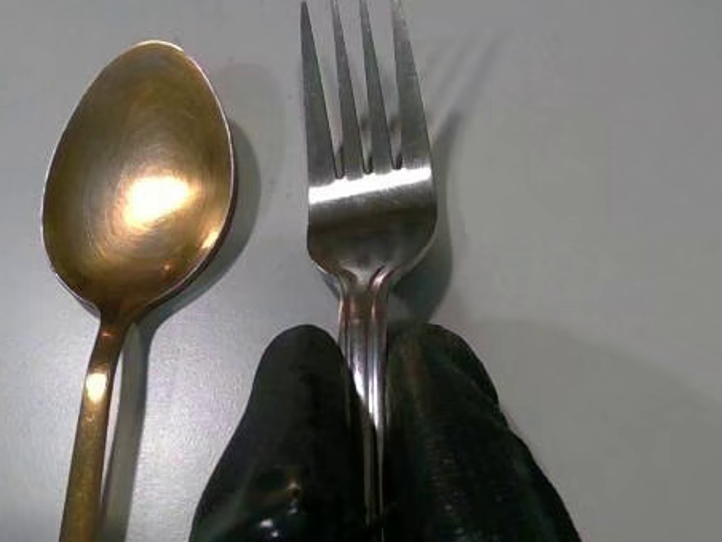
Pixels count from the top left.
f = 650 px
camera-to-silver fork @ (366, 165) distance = 11.7 centimeters
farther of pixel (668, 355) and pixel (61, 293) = pixel (61, 293)
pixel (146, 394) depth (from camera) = 10.9 centimeters
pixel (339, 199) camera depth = 11.1 centimeters
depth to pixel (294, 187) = 12.8 centimeters
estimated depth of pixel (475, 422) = 7.2 centimeters
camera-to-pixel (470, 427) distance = 7.1 centimeters
